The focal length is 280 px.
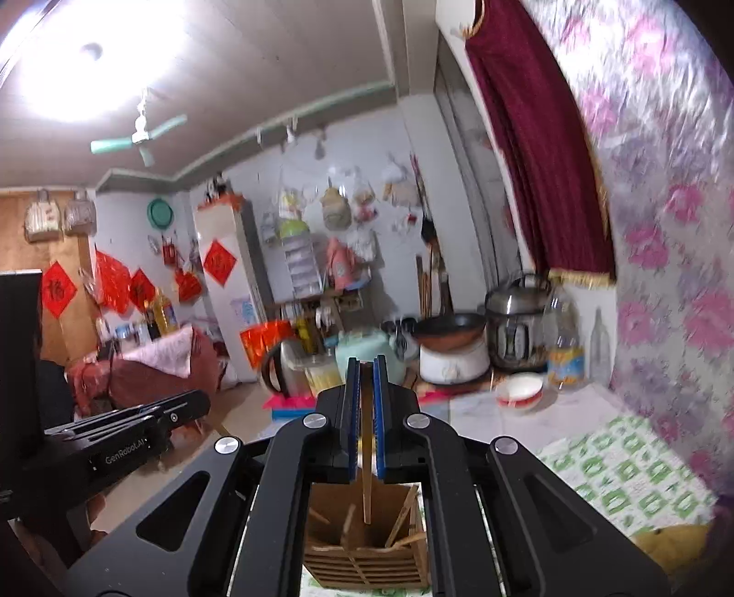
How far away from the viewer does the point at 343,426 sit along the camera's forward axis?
0.077 metres

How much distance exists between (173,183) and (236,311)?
158.3 centimetres

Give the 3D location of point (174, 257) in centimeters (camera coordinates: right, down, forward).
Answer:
(-207.9, -38.8, 251.1)

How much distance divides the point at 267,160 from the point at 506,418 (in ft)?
9.123

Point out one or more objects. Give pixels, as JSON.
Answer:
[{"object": "wooden holder", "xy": [367, 551]}, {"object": "chopstick", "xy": [367, 487]}]

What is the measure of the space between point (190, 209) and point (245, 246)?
108.3 centimetres

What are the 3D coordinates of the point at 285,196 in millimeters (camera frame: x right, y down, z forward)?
(-761, -903, 2434)

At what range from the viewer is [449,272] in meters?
2.151

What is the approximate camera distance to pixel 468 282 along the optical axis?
84.02 inches

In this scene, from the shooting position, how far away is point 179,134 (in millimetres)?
1594

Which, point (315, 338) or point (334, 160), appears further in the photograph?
point (334, 160)

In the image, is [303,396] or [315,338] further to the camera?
[315,338]

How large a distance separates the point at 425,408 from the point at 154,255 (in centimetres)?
290.2

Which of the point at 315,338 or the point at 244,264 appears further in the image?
the point at 244,264

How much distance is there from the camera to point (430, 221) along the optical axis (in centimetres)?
220.3

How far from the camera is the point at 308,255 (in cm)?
215.0

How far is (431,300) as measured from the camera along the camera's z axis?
2.323 metres

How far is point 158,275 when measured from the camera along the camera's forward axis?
7.596 ft
